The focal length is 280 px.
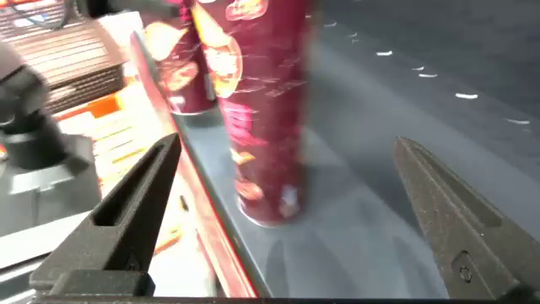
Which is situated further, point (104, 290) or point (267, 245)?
point (267, 245)

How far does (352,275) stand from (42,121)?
0.497 m

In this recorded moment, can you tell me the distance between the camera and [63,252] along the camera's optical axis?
67 mm

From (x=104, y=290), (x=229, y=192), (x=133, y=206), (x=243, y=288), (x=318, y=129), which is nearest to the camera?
(x=104, y=290)

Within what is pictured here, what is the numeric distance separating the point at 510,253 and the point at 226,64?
0.517 ft

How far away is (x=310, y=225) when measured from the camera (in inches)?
9.91

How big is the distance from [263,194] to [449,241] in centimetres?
16.2

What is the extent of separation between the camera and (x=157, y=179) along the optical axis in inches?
3.80

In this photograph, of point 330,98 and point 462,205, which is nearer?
point 462,205

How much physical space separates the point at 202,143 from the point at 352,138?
0.578 ft

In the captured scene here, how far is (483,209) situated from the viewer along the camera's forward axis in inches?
3.21

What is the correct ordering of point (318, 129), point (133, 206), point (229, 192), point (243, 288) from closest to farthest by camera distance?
point (133, 206), point (243, 288), point (229, 192), point (318, 129)

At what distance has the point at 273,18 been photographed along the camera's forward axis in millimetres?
150

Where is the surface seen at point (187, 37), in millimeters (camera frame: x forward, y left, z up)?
(311, 92, 131)

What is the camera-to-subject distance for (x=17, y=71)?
0.377 metres

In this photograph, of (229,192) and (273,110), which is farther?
(229,192)

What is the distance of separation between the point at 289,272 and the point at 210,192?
110 mm

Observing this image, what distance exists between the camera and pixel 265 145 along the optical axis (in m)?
0.205

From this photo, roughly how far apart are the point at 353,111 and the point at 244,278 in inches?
9.62

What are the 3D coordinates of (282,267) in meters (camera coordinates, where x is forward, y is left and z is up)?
(0.225, -0.011, -0.093)

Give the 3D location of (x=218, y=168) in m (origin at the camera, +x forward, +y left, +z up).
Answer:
(0.296, 0.055, -0.017)

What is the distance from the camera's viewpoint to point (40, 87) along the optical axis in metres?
0.402

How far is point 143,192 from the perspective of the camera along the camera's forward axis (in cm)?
8.6
